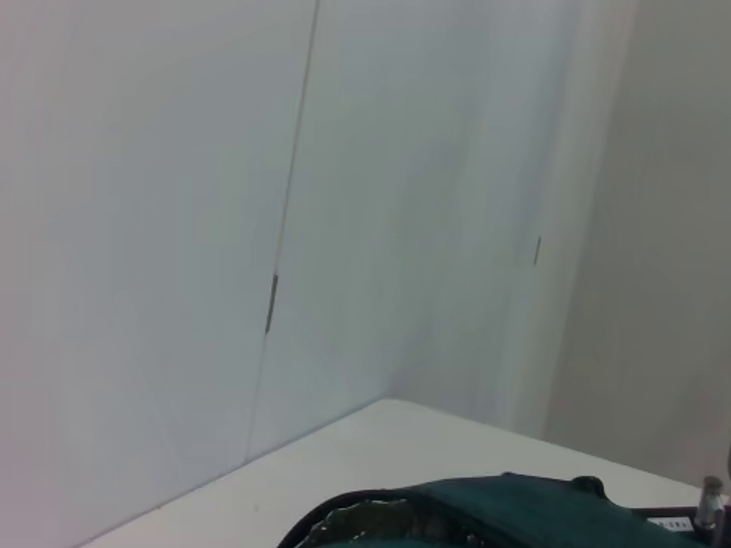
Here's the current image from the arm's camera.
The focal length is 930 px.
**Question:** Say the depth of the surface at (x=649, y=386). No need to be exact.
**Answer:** 156 centimeters.

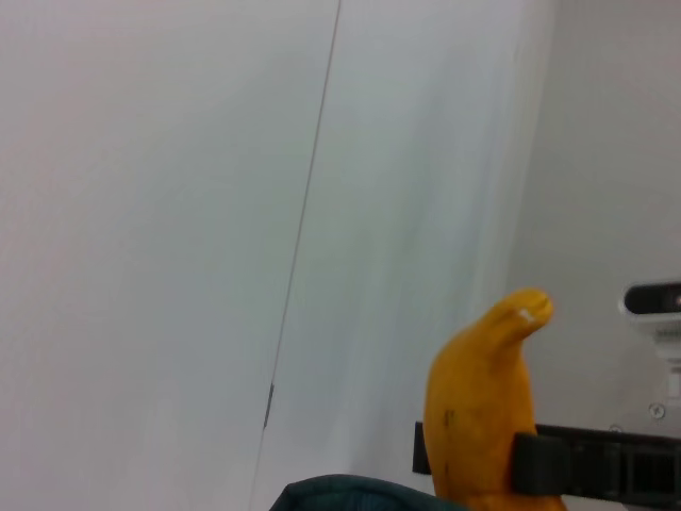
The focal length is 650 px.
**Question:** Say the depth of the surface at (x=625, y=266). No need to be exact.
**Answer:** 146 centimeters.

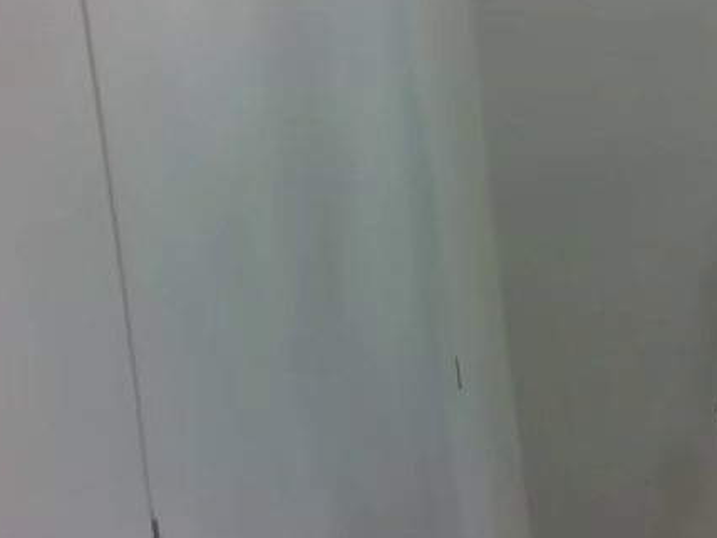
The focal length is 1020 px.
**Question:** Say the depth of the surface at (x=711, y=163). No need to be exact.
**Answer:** 148 centimeters.

